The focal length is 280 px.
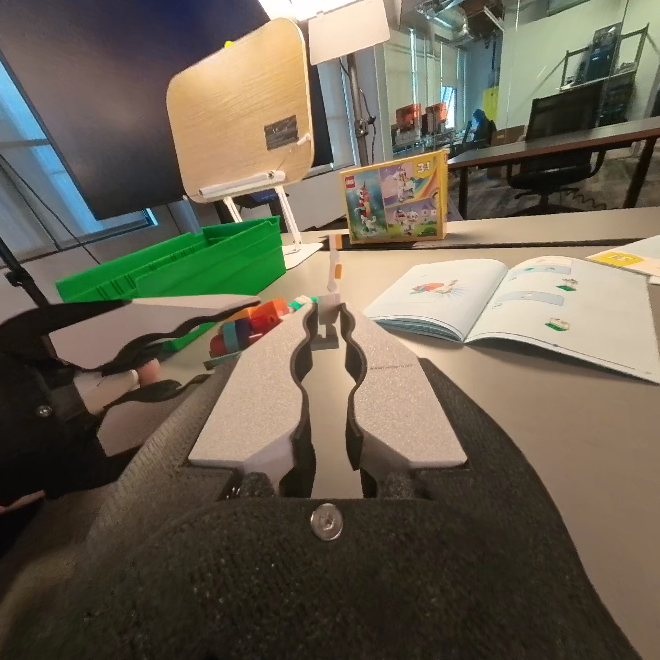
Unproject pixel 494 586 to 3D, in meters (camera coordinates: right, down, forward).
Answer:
(0.025, 0.039, 0.043)

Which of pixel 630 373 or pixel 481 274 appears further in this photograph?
pixel 481 274

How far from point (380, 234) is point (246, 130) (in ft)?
1.05

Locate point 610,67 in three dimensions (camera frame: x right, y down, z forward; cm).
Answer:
(395.1, -369.0, 389.8)

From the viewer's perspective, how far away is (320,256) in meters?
0.59

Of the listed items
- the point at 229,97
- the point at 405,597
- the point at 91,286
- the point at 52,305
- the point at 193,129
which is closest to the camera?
the point at 405,597

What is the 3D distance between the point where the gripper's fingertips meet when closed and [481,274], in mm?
264

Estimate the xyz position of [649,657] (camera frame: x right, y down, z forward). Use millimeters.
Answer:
(111, 114, 96)

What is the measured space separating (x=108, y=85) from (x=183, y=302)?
1.61 metres

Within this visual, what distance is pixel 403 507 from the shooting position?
2.05 inches

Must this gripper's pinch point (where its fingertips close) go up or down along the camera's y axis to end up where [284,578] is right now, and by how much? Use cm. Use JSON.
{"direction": "down", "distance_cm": 5.3}

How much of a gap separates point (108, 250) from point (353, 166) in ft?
13.29

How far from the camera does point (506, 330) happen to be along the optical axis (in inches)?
9.26

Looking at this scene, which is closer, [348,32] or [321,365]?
[321,365]

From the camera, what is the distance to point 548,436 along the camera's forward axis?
0.549 ft

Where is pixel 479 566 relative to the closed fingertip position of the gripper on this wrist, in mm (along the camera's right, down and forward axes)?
(24, 52, -109)

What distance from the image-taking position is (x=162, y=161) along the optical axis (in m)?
1.31

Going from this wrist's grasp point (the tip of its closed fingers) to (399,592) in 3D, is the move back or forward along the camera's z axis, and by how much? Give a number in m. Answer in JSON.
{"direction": "back", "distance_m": 0.111}

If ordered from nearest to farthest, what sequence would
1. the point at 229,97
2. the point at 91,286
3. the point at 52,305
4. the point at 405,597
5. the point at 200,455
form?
the point at 405,597
the point at 200,455
the point at 52,305
the point at 91,286
the point at 229,97

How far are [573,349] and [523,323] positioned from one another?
3.9 centimetres

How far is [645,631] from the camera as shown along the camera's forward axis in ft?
0.33

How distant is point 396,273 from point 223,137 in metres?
0.45

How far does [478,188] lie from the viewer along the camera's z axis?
4.25 meters

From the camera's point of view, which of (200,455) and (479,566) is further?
(200,455)

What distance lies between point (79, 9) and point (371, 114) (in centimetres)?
447.6

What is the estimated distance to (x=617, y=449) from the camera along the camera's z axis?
15.3 cm

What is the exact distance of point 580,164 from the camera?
7.090ft
